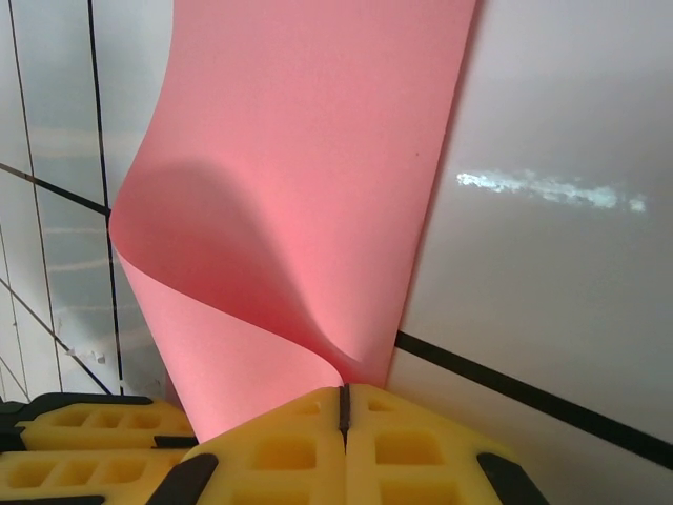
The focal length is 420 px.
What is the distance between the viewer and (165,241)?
13.2cm

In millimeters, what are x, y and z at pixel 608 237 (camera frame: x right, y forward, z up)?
(40, 61, 3)

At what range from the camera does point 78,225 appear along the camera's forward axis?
20.4 centimetres

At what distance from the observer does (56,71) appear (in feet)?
0.617

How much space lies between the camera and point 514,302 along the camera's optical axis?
7.2 centimetres

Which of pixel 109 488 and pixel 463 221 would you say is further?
pixel 109 488

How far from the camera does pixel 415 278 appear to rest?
8.4 centimetres

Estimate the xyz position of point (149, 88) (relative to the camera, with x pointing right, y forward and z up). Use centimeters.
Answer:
(-6.2, 13.7, 5.6)

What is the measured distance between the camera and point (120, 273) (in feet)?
0.590

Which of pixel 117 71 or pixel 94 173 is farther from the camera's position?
pixel 94 173

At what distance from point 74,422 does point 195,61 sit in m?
0.124

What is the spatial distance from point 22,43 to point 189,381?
0.661ft

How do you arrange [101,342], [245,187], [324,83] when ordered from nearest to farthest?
[324,83] < [245,187] < [101,342]

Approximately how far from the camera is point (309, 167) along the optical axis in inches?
3.68

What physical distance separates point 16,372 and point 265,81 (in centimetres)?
41.7

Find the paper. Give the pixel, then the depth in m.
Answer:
(315, 159), 0.092 m

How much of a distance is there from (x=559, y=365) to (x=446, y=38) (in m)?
0.059

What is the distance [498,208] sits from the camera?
0.232 feet
